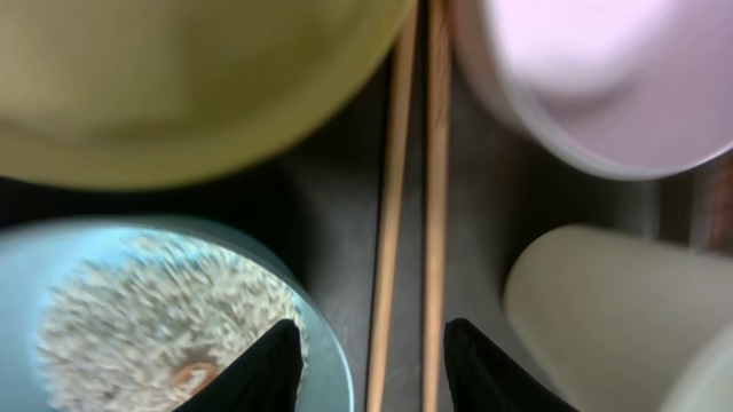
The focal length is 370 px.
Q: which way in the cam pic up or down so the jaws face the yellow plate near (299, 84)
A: up
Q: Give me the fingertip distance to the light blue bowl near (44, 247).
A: 4.2 inches
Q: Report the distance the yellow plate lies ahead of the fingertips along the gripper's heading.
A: 2.3 inches
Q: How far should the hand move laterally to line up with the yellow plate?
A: 0.9 inches left
